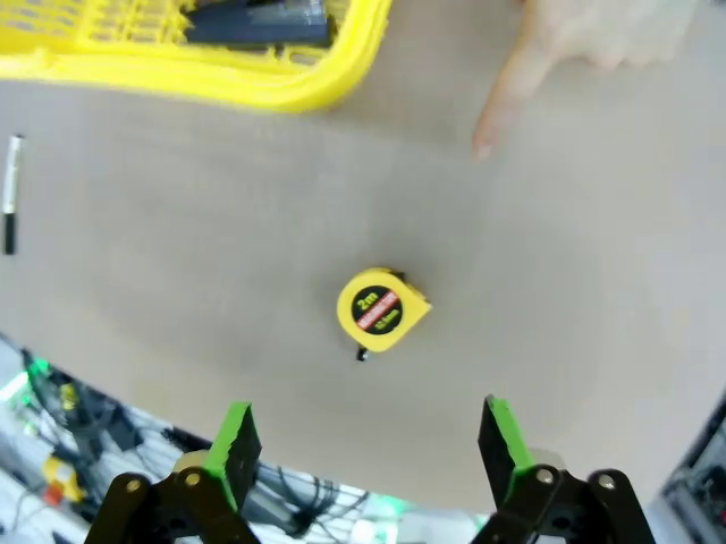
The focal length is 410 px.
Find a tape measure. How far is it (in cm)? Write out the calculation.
Position in the image: (379, 306)
Edge pixels: (349, 281), (400, 338)
Apparent size = sqrt((400 - 349)^2 + (338 - 281)^2) = 76 px
Physical size: about 5.7 cm
Depth = focal length * physical size / apparent size = 410 * 5.7 / 76 = 30.8 cm
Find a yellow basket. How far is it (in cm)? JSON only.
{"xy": [125, 44], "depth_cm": 27.7}
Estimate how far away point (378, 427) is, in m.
0.361
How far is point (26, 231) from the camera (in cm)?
34.2
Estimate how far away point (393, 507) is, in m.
0.551
